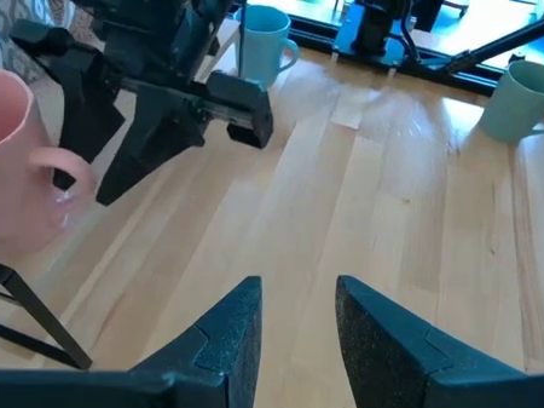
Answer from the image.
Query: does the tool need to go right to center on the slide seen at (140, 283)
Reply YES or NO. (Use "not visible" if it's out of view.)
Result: not visible
Query: black frame legs visible? Reply YES or NO.
Result: YES
